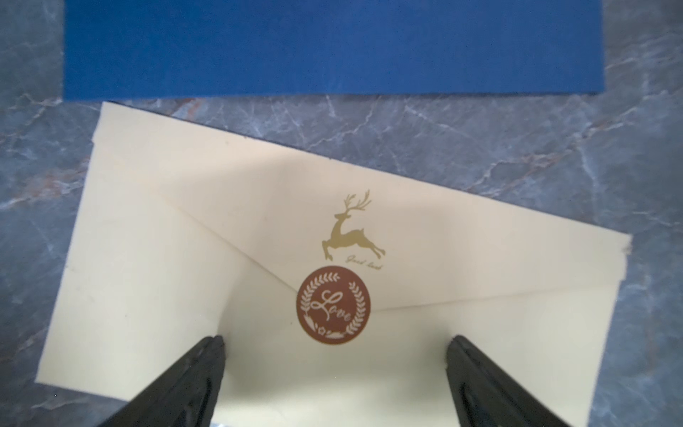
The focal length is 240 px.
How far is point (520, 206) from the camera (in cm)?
9.8
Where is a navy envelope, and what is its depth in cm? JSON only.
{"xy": [333, 47], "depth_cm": 9.7}
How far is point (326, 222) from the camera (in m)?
0.098
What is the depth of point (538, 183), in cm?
9.8
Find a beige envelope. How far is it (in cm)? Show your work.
Position in the image: (258, 258)
Edge pixels: (70, 241), (599, 366)
Apparent span = sqrt((599 - 70)^2 + (366 - 241)^2) = 544 px
Real span: about 22.3 cm
Depth = focal length * real span / apparent span = 240 * 22.3 / 544 = 9.8 cm
